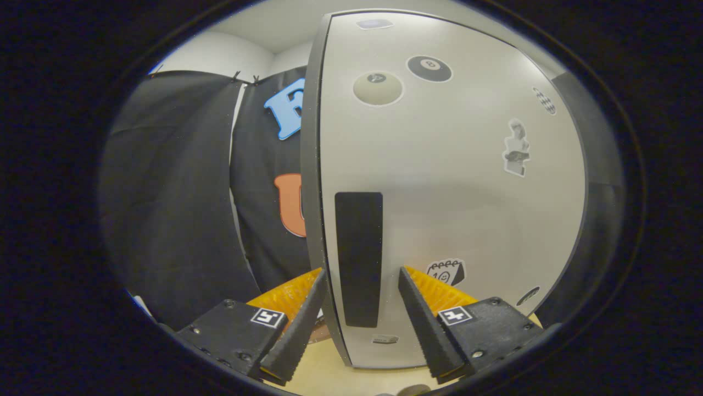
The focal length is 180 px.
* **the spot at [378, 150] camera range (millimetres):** 126
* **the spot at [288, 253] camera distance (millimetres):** 741
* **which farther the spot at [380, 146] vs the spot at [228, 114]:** spot at [228, 114]
